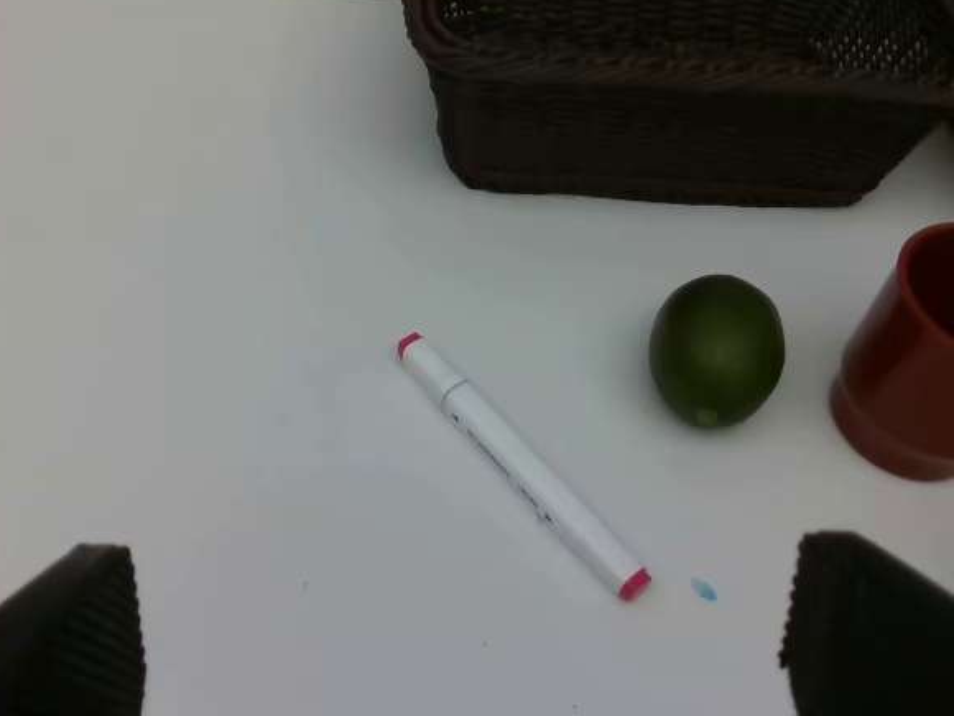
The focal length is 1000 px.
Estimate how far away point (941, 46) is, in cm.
53.6
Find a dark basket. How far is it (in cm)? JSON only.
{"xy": [678, 65], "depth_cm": 46.5}
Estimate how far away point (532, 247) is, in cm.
54.7
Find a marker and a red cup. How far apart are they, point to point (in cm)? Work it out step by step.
Marker: pixel (579, 527), depth ~ 42.5 cm
Red cup: pixel (893, 387), depth ~ 42.6 cm
Gap across the image ~ 14.5 cm
Depth gap = 42.6 - 42.5 = 0.1 cm
Straight-line distance = sqrt(gap across the image**2 + depth gap**2) = sqrt(14.5**2 + 0.1**2) = 14.5 cm
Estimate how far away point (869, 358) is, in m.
0.439
